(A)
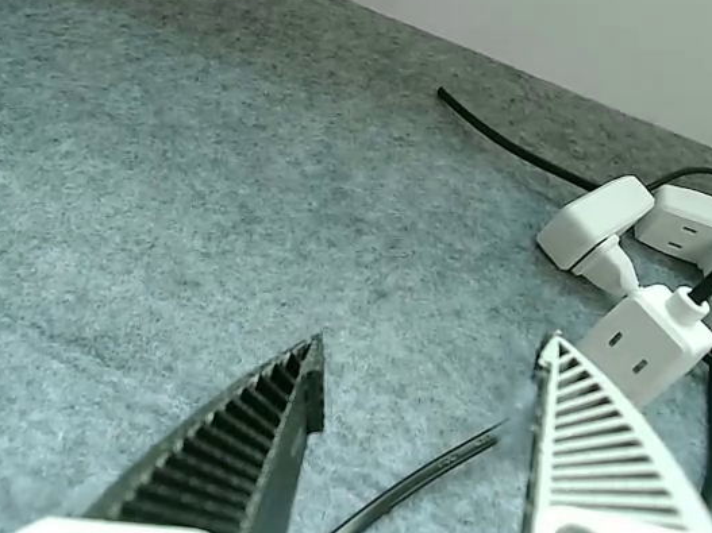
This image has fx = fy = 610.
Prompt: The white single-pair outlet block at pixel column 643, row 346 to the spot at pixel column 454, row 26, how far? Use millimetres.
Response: 262 mm

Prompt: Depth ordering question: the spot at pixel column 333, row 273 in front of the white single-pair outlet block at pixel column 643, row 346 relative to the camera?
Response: no

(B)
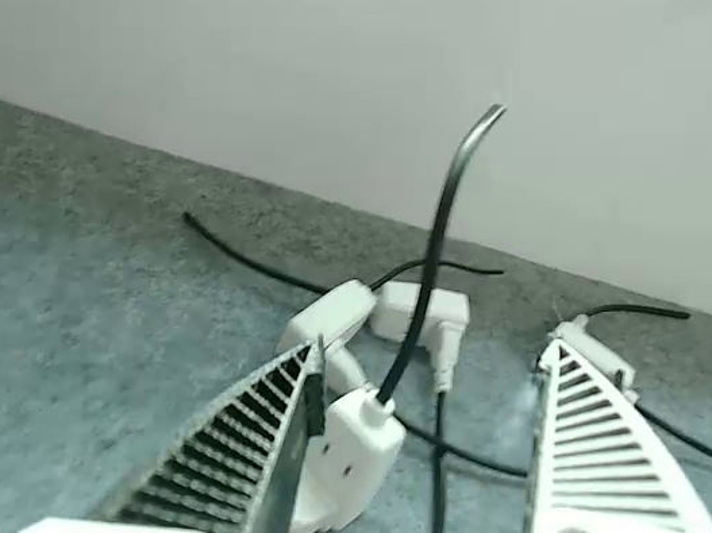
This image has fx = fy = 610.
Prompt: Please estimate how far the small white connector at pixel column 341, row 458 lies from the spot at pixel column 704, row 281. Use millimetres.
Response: 368 mm

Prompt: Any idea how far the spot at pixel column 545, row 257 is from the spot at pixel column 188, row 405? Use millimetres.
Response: 299 mm

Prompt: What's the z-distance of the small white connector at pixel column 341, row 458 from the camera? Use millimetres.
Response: 236 mm

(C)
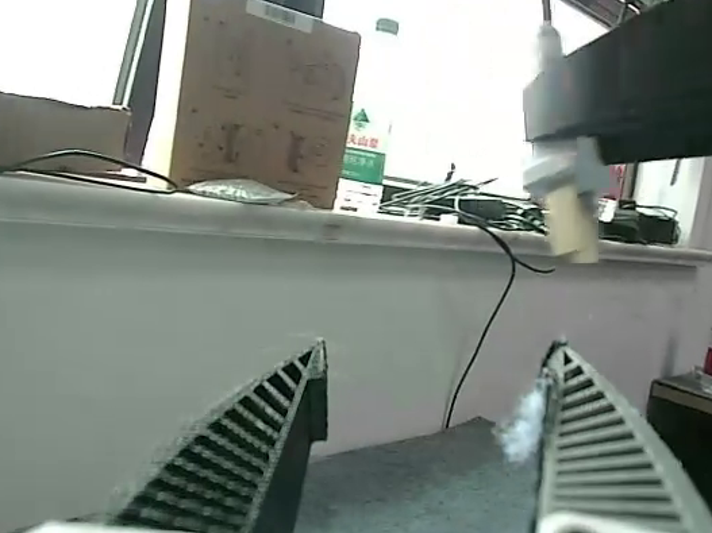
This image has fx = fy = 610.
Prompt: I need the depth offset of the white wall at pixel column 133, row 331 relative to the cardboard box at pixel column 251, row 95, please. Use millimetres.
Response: -76 mm

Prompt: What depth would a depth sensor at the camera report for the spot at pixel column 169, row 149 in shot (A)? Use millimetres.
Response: 275 mm

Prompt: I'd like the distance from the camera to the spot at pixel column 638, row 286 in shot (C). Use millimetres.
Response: 1106 mm

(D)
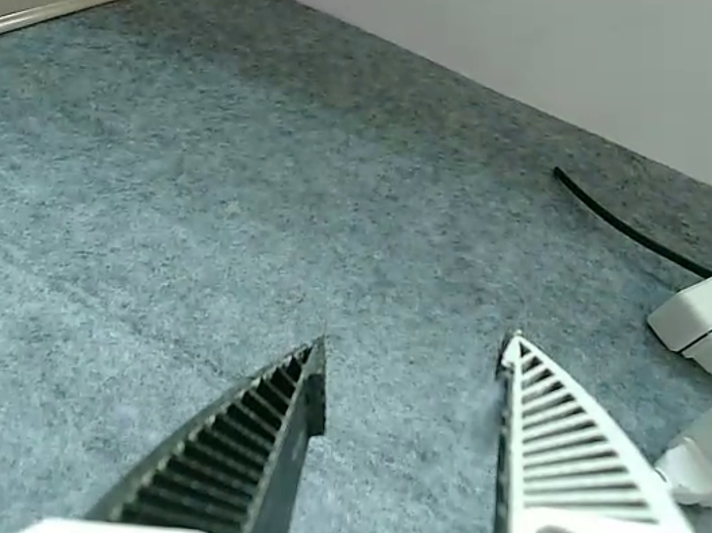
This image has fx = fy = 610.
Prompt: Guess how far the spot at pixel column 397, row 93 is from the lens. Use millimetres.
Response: 399 mm

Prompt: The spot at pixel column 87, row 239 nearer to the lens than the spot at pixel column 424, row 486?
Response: no

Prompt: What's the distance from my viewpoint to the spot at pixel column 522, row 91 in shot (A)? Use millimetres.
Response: 384 mm

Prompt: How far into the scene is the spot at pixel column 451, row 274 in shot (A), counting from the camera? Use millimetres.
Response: 266 mm

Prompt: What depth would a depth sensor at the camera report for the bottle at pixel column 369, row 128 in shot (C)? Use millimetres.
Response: 734 mm

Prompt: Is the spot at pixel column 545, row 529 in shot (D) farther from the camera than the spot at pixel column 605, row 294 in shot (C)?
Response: no

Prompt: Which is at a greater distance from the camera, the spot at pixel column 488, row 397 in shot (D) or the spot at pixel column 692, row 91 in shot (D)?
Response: the spot at pixel column 692, row 91 in shot (D)

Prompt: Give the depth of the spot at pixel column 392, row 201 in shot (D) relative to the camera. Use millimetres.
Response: 325 mm

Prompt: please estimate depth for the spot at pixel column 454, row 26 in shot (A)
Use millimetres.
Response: 394 mm

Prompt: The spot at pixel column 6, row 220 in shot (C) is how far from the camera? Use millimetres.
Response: 410 mm

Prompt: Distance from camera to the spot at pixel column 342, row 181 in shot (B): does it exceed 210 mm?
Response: yes

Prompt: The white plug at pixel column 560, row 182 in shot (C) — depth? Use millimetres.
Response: 128 mm

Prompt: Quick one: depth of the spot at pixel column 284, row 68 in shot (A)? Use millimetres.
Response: 337 mm

